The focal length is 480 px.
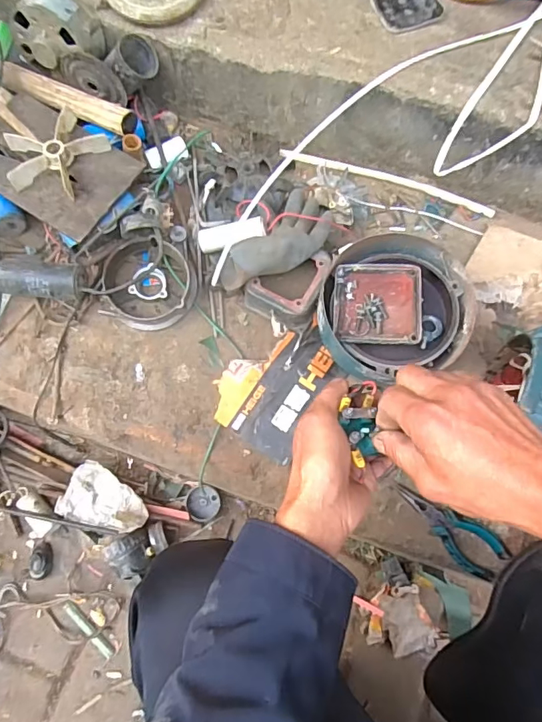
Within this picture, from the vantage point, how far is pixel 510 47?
642mm

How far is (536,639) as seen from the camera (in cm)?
50.9

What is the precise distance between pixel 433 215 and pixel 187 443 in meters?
0.519

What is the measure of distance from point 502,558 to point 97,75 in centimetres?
85.7

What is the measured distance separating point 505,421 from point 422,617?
55.8 centimetres

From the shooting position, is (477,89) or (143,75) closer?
(477,89)

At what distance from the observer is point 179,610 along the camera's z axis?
1.193 ft

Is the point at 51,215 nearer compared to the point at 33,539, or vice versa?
the point at 51,215

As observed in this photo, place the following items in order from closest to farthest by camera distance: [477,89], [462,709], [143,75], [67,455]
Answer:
1. [462,709]
2. [477,89]
3. [143,75]
4. [67,455]

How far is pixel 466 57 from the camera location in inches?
25.25

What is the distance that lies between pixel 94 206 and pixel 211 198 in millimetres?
175

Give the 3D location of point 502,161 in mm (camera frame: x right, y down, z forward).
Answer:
(327, -282, 681)

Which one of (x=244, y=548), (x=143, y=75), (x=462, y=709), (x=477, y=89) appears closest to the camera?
(x=244, y=548)

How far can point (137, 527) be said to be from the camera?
2.396ft

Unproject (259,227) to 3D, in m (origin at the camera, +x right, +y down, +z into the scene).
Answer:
(-0.017, -0.189, 0.686)

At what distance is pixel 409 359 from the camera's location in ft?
2.080

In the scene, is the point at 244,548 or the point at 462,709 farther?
the point at 462,709

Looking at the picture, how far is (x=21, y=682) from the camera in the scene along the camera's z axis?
725mm

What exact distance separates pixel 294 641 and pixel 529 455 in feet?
0.631

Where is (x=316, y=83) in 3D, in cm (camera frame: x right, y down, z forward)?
(6.2, -38.5, 66.9)

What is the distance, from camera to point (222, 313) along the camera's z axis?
0.711 m

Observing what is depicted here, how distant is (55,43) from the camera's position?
26.45 inches

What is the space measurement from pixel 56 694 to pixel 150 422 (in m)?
0.440
